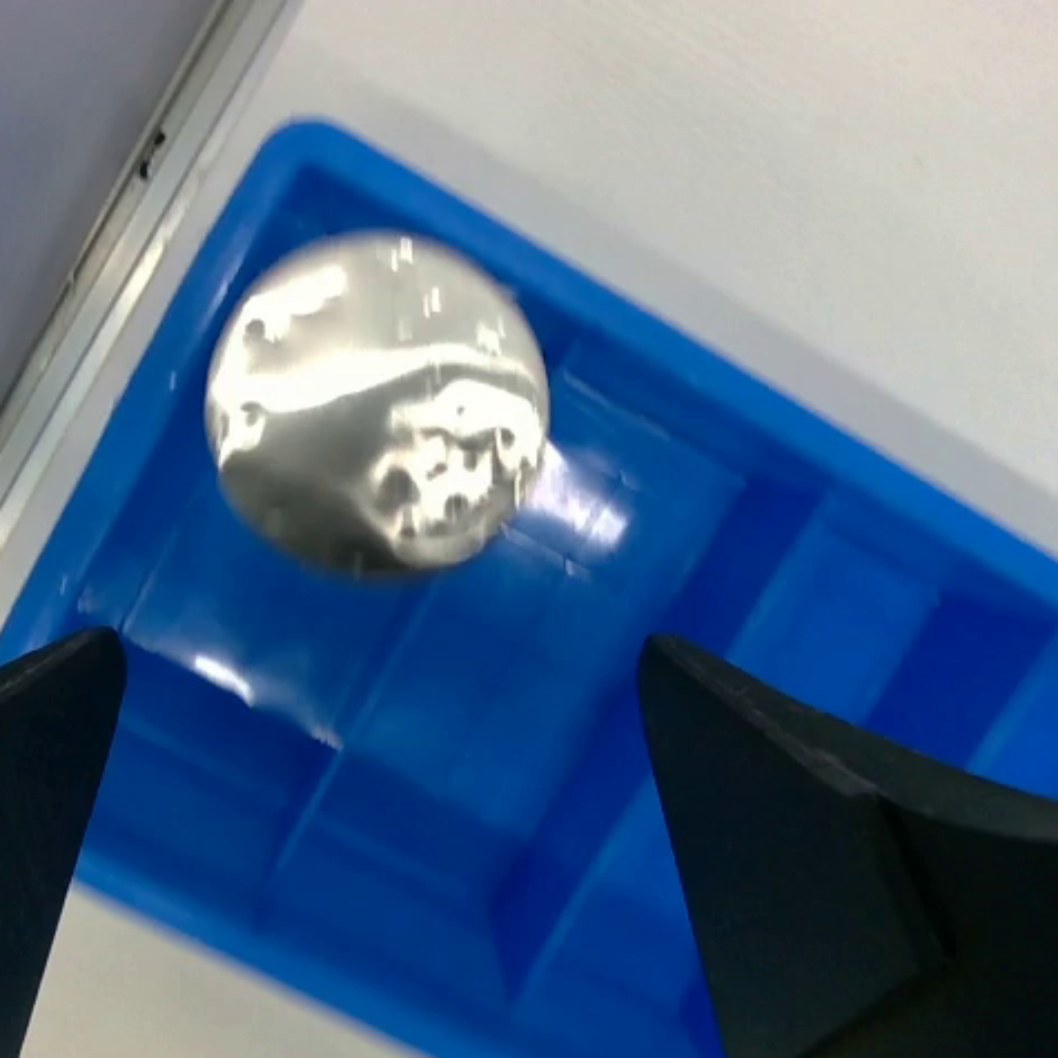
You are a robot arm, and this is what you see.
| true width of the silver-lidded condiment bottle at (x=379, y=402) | 6 centimetres |
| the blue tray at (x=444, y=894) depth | 30 centimetres |
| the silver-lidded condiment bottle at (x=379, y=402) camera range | 14 centimetres |
